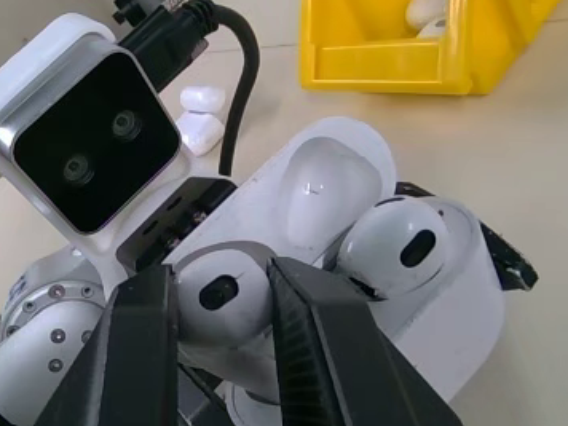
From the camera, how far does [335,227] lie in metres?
0.14

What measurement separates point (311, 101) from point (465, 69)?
0.456 ft

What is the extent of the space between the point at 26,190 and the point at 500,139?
0.24 m

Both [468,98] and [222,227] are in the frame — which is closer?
[222,227]

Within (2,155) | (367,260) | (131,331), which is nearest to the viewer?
(131,331)

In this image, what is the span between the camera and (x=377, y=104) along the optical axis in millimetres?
404

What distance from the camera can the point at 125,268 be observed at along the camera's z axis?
0.18 meters

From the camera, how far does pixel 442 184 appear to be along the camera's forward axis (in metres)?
0.33

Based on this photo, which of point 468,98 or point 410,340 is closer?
point 410,340

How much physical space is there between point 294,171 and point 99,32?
66 mm

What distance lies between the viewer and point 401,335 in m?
0.13

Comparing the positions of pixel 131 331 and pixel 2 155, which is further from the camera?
pixel 2 155

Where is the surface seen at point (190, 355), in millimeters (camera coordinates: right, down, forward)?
(-16, 24, 104)

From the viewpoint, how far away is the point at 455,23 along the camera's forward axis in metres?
0.33

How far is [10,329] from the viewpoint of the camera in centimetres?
22.8

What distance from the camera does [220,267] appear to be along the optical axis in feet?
0.33

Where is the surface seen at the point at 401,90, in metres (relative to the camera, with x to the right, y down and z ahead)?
(0.065, -0.069, 0.371)

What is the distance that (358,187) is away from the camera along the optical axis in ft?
0.47

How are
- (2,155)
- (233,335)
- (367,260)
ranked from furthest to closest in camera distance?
(2,155) > (367,260) > (233,335)

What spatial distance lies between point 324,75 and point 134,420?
0.36 metres

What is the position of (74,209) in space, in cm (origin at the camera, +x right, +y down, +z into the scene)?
(-5.8, -0.1, 16.8)

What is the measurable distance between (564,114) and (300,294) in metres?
0.27

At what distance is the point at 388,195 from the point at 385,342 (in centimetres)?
7.6
